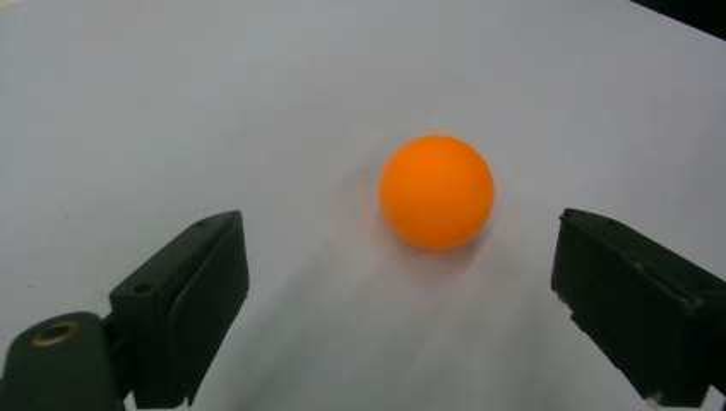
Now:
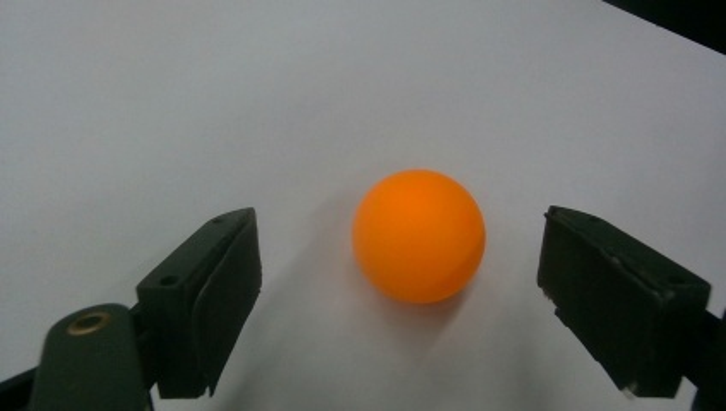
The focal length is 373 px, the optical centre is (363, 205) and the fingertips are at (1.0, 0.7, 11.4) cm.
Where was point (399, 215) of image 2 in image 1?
[420, 173]
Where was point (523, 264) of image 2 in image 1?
[528, 223]
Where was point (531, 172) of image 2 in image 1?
[536, 145]
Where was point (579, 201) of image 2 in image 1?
[581, 172]
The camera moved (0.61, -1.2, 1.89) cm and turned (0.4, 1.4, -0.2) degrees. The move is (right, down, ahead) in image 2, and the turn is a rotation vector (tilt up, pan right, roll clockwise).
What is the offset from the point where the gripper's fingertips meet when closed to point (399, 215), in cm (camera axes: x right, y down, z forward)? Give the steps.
Same point in image 1: (420, 173)
Lens distortion: small
With the camera's turn undone = (420, 173) rotated by (-0.4, -1.4, 0.2) degrees = (411, 176)
Shift in y = 176 - 215 = -39 px
Pixels from centre = 176 - 205 = -29 px
Depth = (focal length · move down - pixels from centre · move ahead) / shift = (373 · (-1.2) - (-29) · 1.89) / (-39) = (-447.6 - (-54.81)) / (-39) = -392.79 / (-39) = 10.1 cm
Right of the camera = (x - centre x) · depth / focal length = (399 - 363) · 10.1 / 373 = 1.0 cm
Down from the camera = (y - centre y) · depth / focal length = (215 - 205) · 10.1 / 373 = 0.3 cm
From the fingertips = (right, down, depth) - fingertips = (1.0, 0.3, 10.1) - (1.0, 0.7, 11.4) = (0.0, -0.4, -1.3) cm
Between the fingers? yes
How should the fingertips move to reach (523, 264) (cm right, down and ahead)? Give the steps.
Same point in image 1: (528, 223)
Lens distortion: small
With the camera's turn undone = (528, 223) rotated by (-0.4, -1.4, 0.2) degrees = (517, 226)
Shift in y = 226 - 264 = -38 px
Pixels from centre = 226 - 205 = 21 px
Depth = (focal length · move down - pixels from centre · move ahead) / shift = (373 · (-1.2) - 21 · 1.89) / (-38) = (-447.6 - 39.69) / (-38) = -487.29 / (-38) = 12.8 cm
Right of the camera = (x - centre x) · depth / focal length = (523 - 363) · 12.8 / 373 = 5.5 cm
Down from the camera = (y - centre y) · depth / focal length = (264 - 205) · 12.8 / 373 = 2.0 cm
From the fingertips = (right, down, depth) - fingertips = (5.5, 2.0, 12.8) - (1.0, 0.7, 11.4) = (4.5, 1.3, 1.4) cm
Between the fingers? maybe
